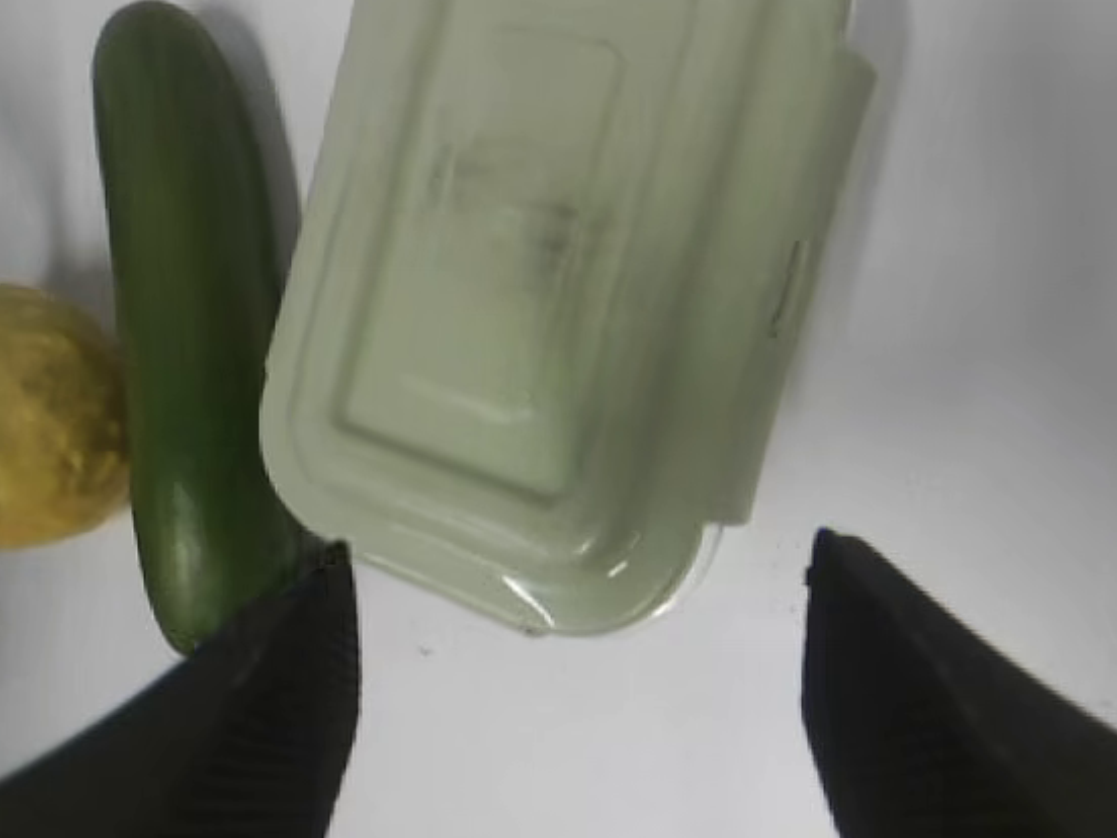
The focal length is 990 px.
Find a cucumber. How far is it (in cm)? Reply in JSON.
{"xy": [187, 312], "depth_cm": 25.8}
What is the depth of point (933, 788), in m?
0.083
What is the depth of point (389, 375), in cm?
20.1
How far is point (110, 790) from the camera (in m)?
0.070
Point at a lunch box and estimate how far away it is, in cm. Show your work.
Pixel: (543, 256)
Endpoints: (310, 197), (805, 319)
Apparent span = √((805 - 310)² + (319 - 197)²) = 510 px
Physical span ≈ 10.7 cm
Depth = focal length × physical span / apparent span = 990 × 10.7 / 510 = 20.8 cm
